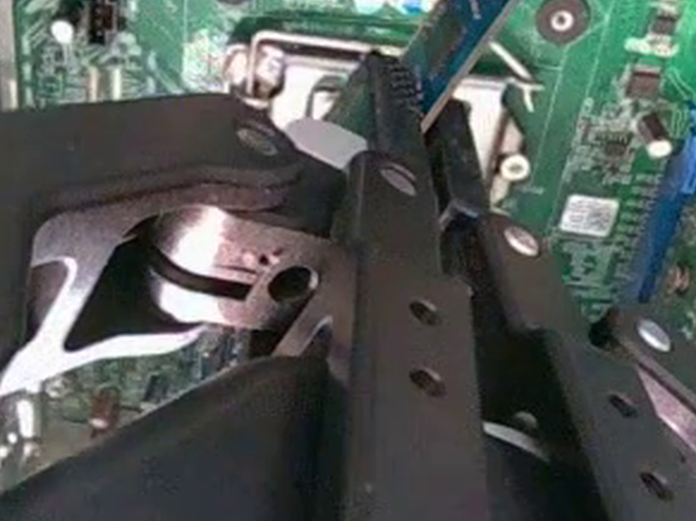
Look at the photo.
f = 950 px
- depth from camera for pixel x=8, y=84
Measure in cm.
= 23.3
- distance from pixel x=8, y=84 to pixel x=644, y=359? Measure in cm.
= 17.6
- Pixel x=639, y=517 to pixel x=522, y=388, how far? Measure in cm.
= 2.5
